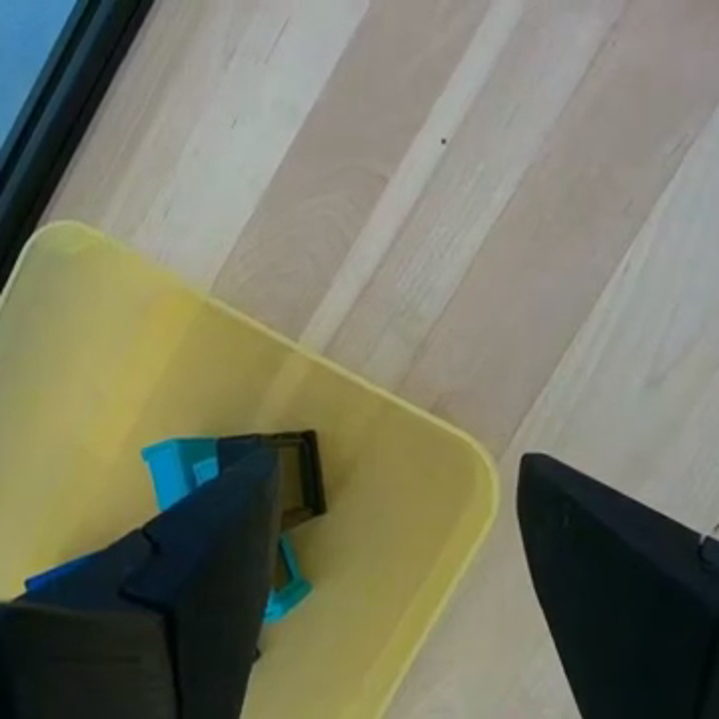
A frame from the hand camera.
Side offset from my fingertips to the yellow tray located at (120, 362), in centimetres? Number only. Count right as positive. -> -11.0
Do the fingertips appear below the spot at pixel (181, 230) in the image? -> yes
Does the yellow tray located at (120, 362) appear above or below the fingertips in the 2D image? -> above
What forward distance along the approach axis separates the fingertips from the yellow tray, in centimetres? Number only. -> 18.1
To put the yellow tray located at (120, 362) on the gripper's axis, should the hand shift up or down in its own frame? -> down
